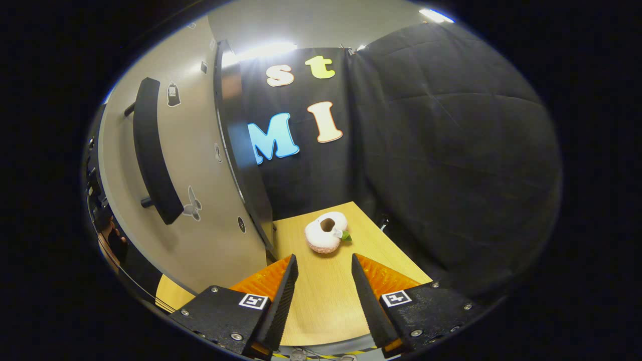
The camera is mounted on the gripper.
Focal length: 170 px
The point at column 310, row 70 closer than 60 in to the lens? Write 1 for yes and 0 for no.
1
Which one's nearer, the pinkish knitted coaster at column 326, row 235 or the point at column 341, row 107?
The pinkish knitted coaster at column 326, row 235
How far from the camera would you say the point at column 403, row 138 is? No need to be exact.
~29 in
